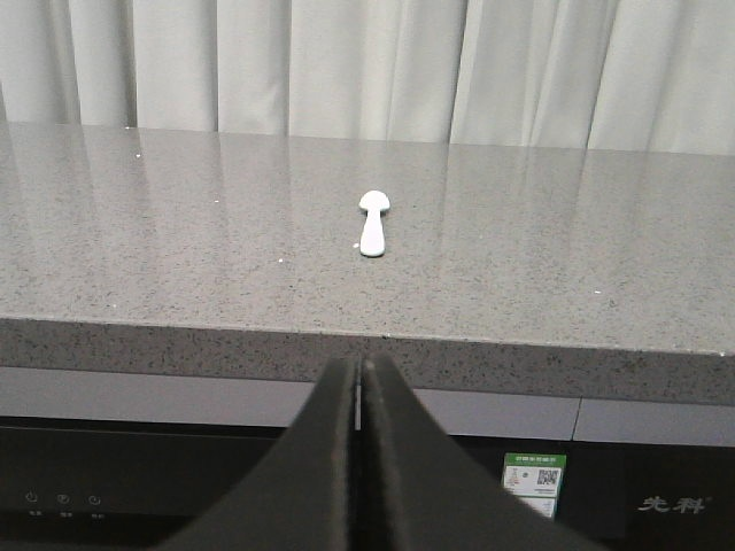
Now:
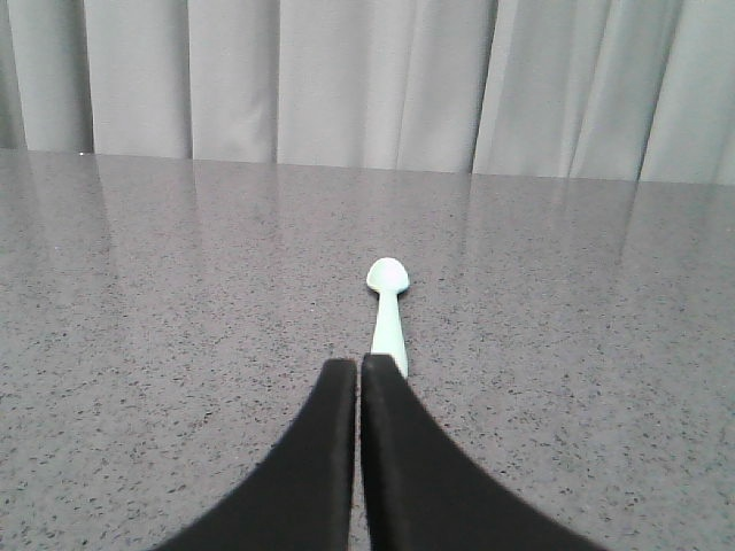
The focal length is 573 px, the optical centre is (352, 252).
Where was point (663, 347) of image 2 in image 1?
[561, 242]
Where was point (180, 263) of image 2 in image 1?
[222, 196]
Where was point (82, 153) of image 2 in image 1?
[127, 127]
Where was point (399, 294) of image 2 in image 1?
[382, 212]
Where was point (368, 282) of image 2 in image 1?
[360, 206]
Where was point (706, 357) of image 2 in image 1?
[590, 247]
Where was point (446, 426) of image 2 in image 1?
[406, 274]
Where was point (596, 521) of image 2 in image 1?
[489, 310]
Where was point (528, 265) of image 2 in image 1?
[480, 201]
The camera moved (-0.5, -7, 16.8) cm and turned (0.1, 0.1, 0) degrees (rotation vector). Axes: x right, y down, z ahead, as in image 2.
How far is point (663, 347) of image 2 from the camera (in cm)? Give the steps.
Same point in image 1: (561, 242)
Lens distortion: small
Corrected for the turn = (561, 242) rotated by (-0.1, -0.1, 0) degrees = (560, 243)
Disparity in y = 243 - 347 = -104 px
Pixels from centre = 243 - 252 = -9 px
Depth = (focal length * move down - pixels from centre * move ahead) / disparity = (573 * (-7) - (-9) * 16.8) / (-104) = (-4011 - (-151.2)) / (-104) = -3859.8 / (-104) = 37.1 cm
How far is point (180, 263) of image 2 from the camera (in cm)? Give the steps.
Same point in image 1: (222, 196)
Lens distortion: small
Corrected for the turn = (222, 196) rotated by (-0.1, -0.1, 0) degrees = (221, 197)
Disparity in y = 197 - 263 = -66 px
Pixels from centre = 197 - 252 = -55 px
Depth = (focal length * move down - pixels from centre * move ahead) / disparity = (573 * (-7) - (-55) * 16.8) / (-66) = (-4011 - (-924)) / (-66) = -3087 / (-66) = 46.8 cm
